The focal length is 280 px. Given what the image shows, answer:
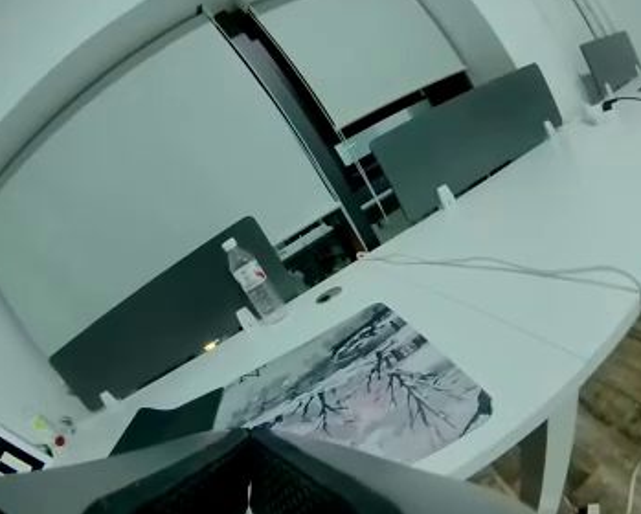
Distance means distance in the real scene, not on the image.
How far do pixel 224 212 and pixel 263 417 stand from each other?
26.23 inches

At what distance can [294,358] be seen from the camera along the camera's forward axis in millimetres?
447

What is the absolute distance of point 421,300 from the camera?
0.426 meters

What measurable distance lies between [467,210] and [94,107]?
1.172m

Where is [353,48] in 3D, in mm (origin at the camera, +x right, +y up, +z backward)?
(157, 788, -964)

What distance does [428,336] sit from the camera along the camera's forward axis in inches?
13.30

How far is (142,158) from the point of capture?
75.8 centimetres

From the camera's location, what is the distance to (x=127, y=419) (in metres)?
0.494

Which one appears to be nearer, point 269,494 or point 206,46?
point 269,494

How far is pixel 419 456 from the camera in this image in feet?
0.646

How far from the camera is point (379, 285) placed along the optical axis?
0.553m

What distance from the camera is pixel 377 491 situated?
0.060 meters

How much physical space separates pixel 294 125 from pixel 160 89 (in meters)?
0.463

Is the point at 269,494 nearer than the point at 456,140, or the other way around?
the point at 269,494

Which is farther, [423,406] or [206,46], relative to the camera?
[206,46]

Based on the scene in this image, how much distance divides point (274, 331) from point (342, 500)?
565mm

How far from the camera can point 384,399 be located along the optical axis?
0.277 meters

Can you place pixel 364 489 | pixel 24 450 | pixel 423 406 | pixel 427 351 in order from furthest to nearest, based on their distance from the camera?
pixel 427 351 → pixel 423 406 → pixel 24 450 → pixel 364 489

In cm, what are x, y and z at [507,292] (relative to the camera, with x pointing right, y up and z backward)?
(23.8, -3.9, -33.2)

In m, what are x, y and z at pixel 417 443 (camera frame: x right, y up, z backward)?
(0.091, -0.155, -0.210)

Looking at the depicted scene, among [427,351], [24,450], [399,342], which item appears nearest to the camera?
[24,450]

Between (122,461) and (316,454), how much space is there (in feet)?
0.213

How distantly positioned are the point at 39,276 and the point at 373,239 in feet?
4.054
